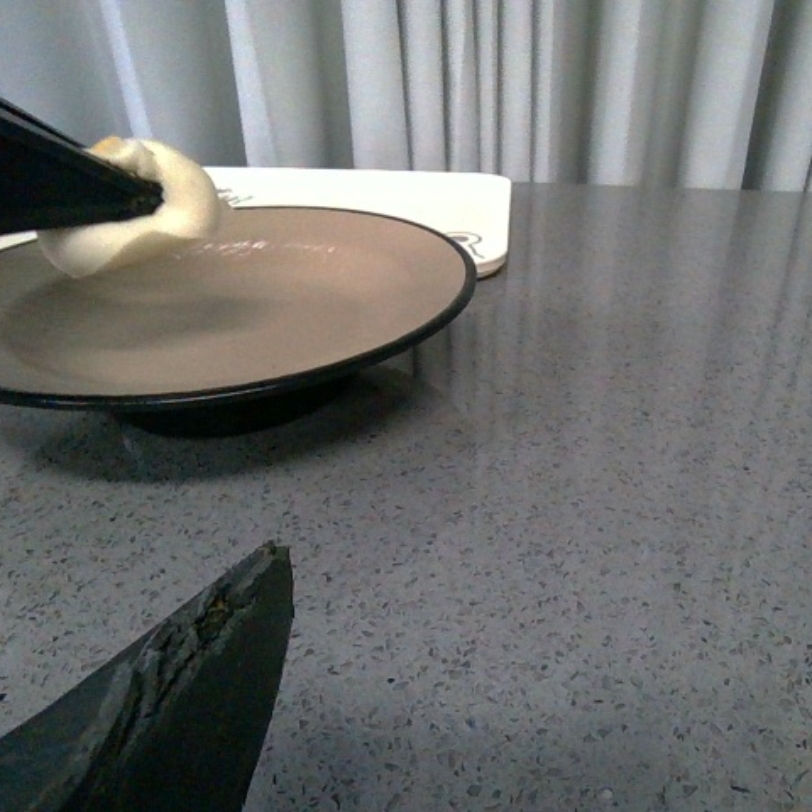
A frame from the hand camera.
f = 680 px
Q1. Relative to the gripper, is the plate at (261, 288) on the right?
A1. no

Q2. Considering the location of the plate at (261, 288), what displacement along the camera's left/right, up/down and forward/back would the bun at (141, 205) need to reach it?
A2. right 0.006 m; down 0.010 m; forward 0.109 m

